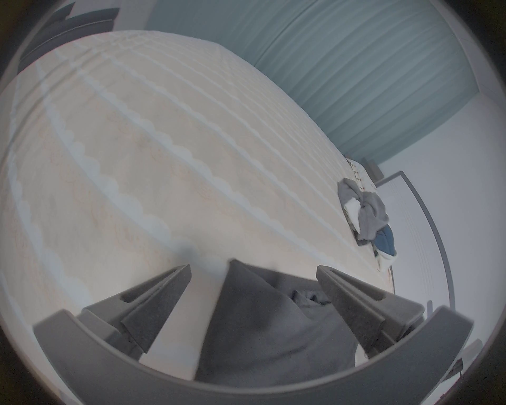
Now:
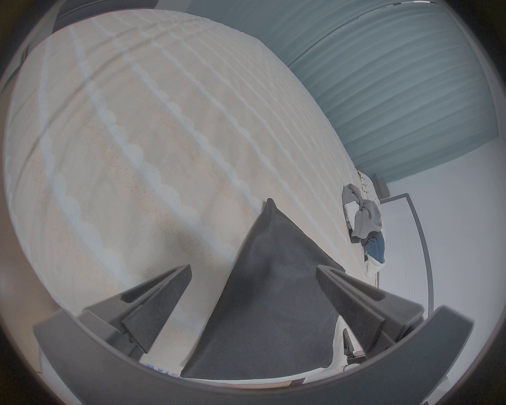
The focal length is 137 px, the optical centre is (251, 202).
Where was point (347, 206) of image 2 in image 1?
[347, 205]
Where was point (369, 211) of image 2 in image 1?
[372, 206]
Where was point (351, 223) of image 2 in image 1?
[356, 225]
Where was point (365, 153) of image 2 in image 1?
[351, 138]
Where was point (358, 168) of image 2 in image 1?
[346, 156]
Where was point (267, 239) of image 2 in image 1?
[230, 320]
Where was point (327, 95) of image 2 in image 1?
[301, 86]
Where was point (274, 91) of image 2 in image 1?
[234, 88]
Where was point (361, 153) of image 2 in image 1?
[347, 139]
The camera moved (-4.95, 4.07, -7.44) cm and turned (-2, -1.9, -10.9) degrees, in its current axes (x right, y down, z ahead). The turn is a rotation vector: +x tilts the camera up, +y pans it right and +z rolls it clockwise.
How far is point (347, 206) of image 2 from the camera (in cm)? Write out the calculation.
Match in image 1: (347, 205)
Lens distortion: too large to triangulate
Estimated depth ≈ 42.7 cm
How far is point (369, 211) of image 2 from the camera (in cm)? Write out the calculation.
Match in image 1: (372, 206)
Lens distortion: too large to triangulate
Estimated depth ≈ 41.4 cm
